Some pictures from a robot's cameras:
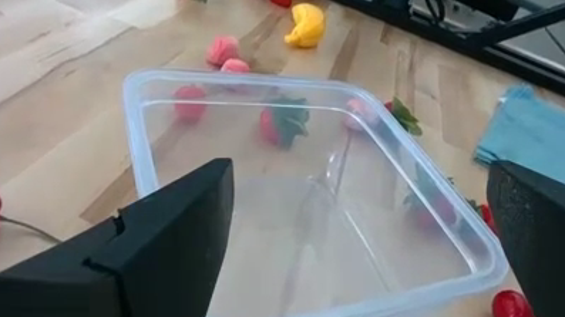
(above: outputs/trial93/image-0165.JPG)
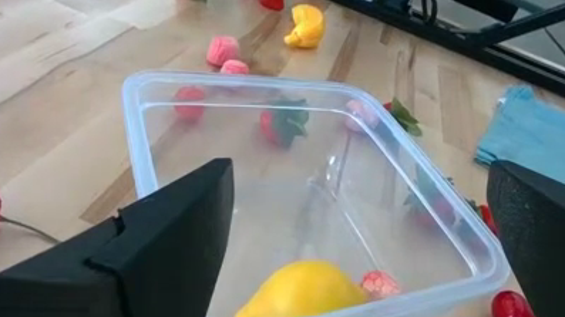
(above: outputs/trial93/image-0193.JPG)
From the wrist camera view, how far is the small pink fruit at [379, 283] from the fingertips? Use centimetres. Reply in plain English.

Estimated at 16.8 centimeters.

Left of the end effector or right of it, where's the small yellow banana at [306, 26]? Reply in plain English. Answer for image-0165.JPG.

For the small yellow banana at [306, 26], it's left.

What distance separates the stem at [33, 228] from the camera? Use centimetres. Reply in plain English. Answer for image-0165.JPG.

Maybe 24.6 centimeters.

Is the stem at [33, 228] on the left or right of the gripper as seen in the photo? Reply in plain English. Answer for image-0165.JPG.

It's left for the stem at [33, 228].

